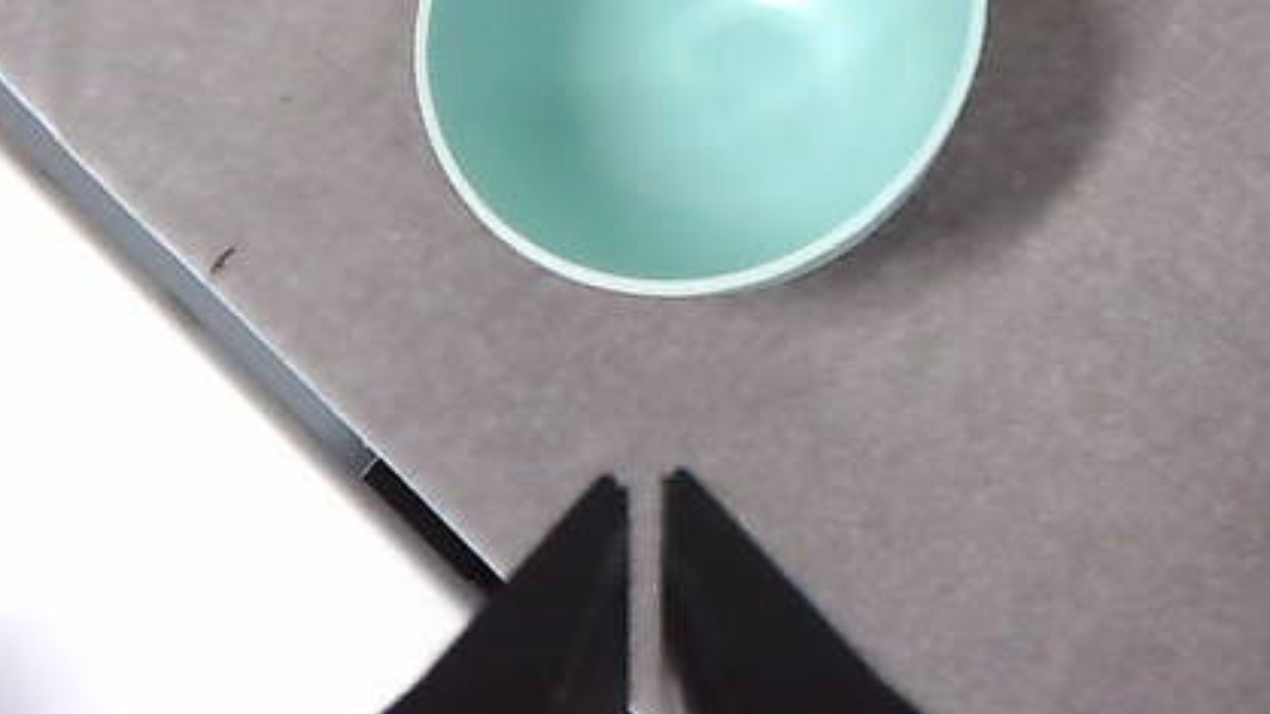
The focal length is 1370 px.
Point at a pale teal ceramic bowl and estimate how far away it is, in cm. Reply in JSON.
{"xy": [706, 4], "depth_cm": 33.6}
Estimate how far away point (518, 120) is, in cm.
31.6
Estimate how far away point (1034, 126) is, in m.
0.31
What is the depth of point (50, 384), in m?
0.36
